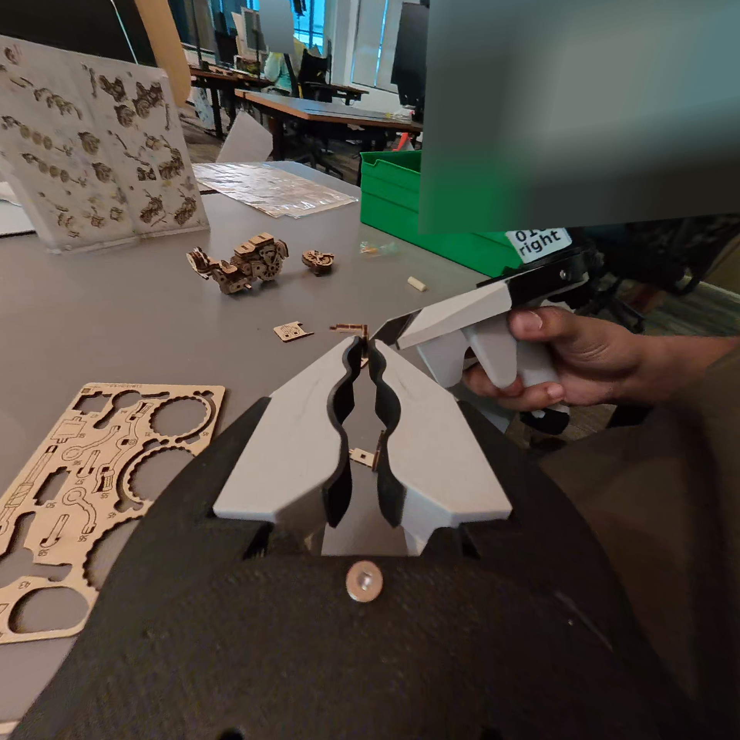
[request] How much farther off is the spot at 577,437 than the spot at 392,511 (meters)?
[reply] 1.100 metres
